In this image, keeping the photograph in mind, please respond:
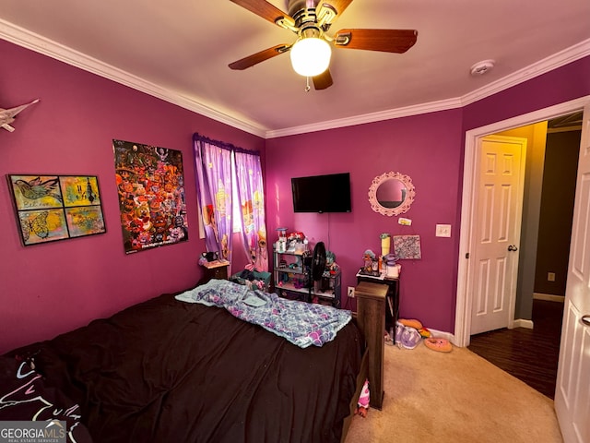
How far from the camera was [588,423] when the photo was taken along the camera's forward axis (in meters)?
1.27

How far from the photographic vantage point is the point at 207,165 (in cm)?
261

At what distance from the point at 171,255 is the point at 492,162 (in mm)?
3462

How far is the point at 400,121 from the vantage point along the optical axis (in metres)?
2.73

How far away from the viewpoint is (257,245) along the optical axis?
3.35 meters

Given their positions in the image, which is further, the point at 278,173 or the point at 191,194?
the point at 278,173

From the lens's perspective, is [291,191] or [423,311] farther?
[291,191]

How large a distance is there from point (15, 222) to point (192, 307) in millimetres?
1204

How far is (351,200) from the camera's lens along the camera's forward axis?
121 inches

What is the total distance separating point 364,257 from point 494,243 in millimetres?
1427

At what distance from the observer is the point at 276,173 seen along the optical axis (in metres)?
3.55

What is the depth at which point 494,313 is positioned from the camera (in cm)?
278

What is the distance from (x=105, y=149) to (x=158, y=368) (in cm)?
162

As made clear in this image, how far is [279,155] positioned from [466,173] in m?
2.30

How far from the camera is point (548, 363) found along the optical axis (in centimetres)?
226

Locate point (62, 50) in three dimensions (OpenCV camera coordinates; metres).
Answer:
(-1.53, -1.13, 1.56)

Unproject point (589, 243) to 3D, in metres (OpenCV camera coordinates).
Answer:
(1.71, 0.13, 1.38)

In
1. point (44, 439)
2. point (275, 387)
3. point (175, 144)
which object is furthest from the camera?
point (175, 144)

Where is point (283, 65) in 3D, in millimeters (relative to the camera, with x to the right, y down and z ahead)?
(-88, -1180, 1801)

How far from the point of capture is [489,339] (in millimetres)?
2682

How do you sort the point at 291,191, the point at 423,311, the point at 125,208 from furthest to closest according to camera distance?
the point at 291,191 → the point at 423,311 → the point at 125,208

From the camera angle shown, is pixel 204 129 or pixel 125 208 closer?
pixel 125 208

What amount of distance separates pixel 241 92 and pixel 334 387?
2417 millimetres
